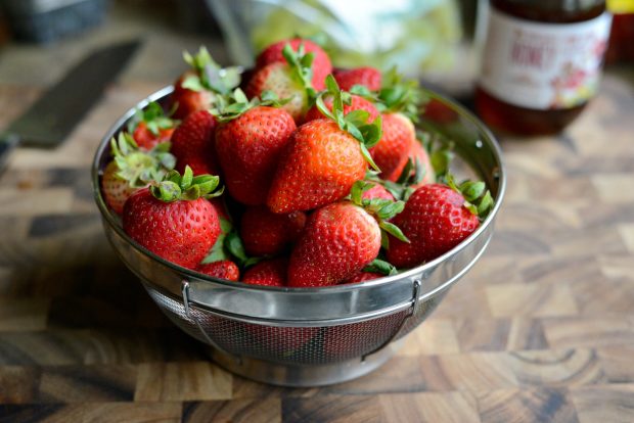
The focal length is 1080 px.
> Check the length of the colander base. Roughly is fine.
I'd guess 9 cm.
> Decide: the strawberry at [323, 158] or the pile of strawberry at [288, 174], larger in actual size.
Going with the pile of strawberry.
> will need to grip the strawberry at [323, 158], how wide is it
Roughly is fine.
It measures about 4 cm.
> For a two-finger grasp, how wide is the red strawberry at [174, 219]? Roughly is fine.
Approximately 5 cm.
